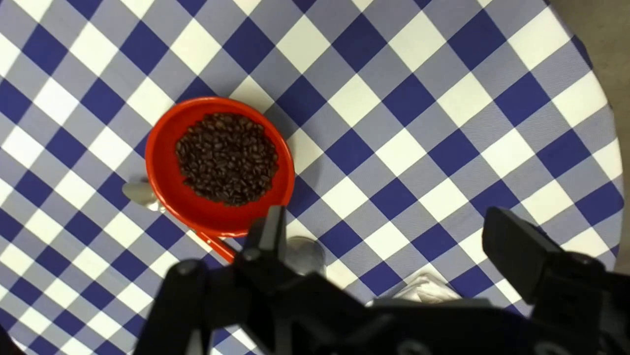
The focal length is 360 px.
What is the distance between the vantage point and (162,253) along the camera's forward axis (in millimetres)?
511

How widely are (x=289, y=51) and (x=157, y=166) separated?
200mm

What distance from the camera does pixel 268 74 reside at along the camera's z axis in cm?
40.0

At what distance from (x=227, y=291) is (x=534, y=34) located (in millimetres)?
392

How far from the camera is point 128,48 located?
0.404 meters

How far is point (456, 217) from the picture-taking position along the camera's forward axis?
44.4 centimetres

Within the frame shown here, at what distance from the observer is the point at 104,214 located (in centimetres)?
49.5

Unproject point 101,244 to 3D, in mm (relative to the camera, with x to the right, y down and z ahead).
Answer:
(-308, 94, 516)

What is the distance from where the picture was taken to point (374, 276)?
0.490 meters

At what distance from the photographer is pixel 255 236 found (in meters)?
0.133

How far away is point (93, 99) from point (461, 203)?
45.9 cm

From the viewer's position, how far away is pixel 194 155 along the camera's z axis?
1.426 ft

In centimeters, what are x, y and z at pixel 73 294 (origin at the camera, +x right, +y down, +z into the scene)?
(-37.7, 17.9, 56.0)

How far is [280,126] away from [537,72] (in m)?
0.279

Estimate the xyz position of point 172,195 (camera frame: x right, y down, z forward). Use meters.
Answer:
(-0.172, 0.020, 0.431)

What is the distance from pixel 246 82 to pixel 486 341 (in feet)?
1.221

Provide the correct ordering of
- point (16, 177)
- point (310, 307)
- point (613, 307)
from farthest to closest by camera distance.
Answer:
point (16, 177)
point (613, 307)
point (310, 307)

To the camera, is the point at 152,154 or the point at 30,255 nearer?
the point at 152,154

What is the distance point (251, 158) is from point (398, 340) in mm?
372

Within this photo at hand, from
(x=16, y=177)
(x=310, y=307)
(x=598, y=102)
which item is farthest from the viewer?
(x=16, y=177)

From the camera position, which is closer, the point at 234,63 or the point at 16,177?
the point at 234,63

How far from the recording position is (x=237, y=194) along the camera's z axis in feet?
1.468

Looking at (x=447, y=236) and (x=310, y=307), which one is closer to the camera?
(x=310, y=307)
